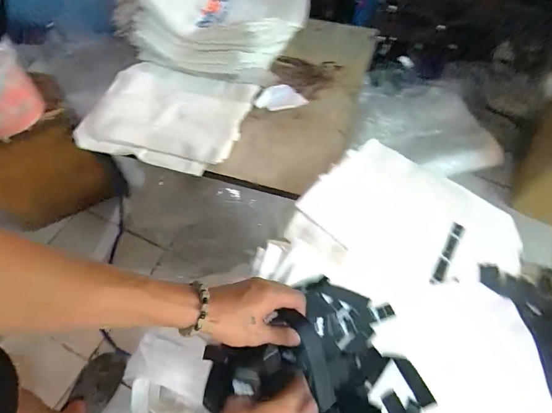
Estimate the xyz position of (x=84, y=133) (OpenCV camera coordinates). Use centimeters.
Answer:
(-52.0, -19.7, 96.6)

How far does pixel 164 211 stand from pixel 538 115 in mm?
1338

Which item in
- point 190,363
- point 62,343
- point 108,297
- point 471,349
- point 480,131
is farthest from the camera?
point 480,131

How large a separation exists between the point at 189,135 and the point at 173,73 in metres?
0.289

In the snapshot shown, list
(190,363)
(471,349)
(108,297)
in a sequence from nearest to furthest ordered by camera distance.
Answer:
(108,297) < (190,363) < (471,349)

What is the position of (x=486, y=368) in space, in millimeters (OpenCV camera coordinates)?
(385, 297, 651)

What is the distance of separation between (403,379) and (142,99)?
0.980 metres

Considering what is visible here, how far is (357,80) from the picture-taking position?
1.156m

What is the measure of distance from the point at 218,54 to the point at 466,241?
0.836 m

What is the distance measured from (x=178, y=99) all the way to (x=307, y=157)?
18.07 inches

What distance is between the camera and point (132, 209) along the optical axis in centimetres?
119.4

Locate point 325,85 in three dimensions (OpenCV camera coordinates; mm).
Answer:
(159, -391, 1149)

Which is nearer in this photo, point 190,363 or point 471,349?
point 190,363

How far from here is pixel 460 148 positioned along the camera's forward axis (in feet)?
4.425

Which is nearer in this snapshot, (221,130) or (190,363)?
(190,363)

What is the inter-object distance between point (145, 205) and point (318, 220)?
656 millimetres

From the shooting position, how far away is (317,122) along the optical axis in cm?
104.6

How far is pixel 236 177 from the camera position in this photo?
95.5 centimetres

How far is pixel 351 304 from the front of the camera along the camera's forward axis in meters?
0.604

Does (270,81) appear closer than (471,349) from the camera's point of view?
No

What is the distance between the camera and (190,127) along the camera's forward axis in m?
1.035

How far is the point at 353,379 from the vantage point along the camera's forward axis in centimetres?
54.1

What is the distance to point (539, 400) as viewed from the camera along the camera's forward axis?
0.614 meters
